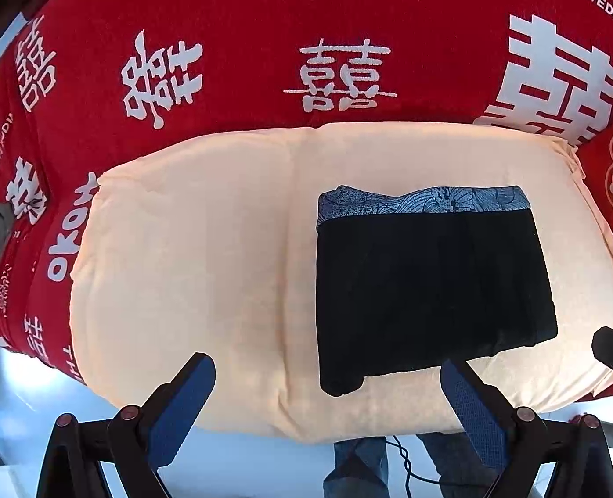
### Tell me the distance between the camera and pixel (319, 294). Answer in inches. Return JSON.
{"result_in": 11.2}

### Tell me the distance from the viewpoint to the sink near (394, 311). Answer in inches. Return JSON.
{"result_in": null}

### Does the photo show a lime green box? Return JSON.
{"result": false}

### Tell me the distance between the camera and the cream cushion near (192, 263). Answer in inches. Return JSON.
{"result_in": 16.1}

